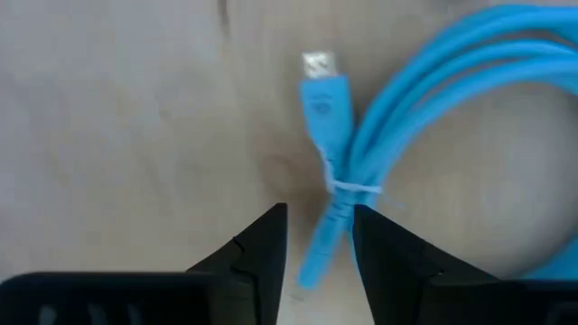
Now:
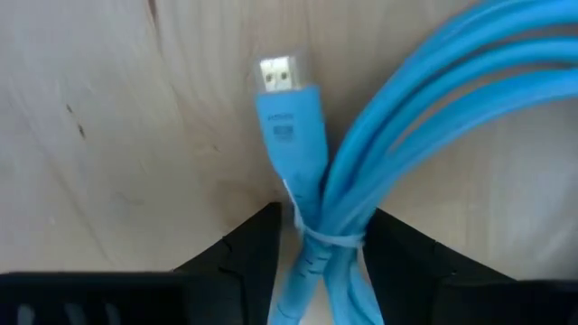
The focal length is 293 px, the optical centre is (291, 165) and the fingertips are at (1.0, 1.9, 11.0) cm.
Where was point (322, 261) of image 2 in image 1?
[348, 206]
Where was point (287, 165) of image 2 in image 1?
[322, 134]
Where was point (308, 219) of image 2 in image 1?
[337, 177]
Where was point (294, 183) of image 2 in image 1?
[327, 149]
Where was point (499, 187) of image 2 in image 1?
[487, 164]
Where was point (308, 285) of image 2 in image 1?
[337, 227]
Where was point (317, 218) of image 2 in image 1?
[344, 176]
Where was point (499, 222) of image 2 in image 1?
[487, 195]
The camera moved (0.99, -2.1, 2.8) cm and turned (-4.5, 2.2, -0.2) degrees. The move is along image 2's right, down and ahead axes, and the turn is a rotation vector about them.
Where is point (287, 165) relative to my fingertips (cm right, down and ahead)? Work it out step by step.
Same point in image 1: (322, 134)
Lens distortion: small
With the camera's turn undone = (322, 134) rotated by (4.5, -2.2, 0.2) degrees = (311, 111)
Parallax in y = 111 − 165 = -54 px
Pixels from centre = 111 − 165 = -54 px
Depth = (focal length × move down − pixels from centre × move ahead) / parallax = (293 × (-2.1) − (-54) × 2.8) / (-54) = (-615.3 − (-151.2)) / (-54) = -464.1 / (-54) = 8.6 cm
Right of the camera = (x − centre x) × depth / focal length = (287 − 291) × 8.6 / 293 = -0.1 cm
Down from the camera = (y − centre y) × depth / focal length = (165 − 165) × 8.6 / 293 = 0.0 cm
Offset = (right, down, depth) − fingertips = (-0.1, 0.0, 8.6) − (1.0, 1.9, 11.0) = (-1.1, -1.9, -2.4) cm
Would the fingertips close on that exact spot? no
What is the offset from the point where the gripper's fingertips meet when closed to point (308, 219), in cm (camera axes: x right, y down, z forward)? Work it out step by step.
Same point in image 1: (337, 177)
Lens distortion: small
With the camera's turn undone = (337, 177) rotated by (4.5, -2.2, 0.2) degrees = (326, 154)
Parallax in y = 154 − 219 = -65 px
Pixels from centre = 154 − 165 = -11 px
Depth = (focal length × move down − pixels from centre × move ahead) / parallax = (293 × (-2.1) − (-11) × 2.8) / (-65) = (-615.3 − (-30.8)) / (-65) = -584.5 / (-65) = 9.0 cm
Right of the camera = (x − centre x) × depth / focal length = (308 − 291) × 9.0 / 293 = 0.5 cm
Down from the camera = (y − centre y) × depth / focal length = (219 − 165) × 9.0 / 293 = 1.7 cm
Offset = (right, down, depth) − fingertips = (0.5, 1.7, 9.0) − (1.0, 1.9, 11.0) = (-0.5, -0.2, -2.0) cm
Would the fingertips close on that exact spot? yes
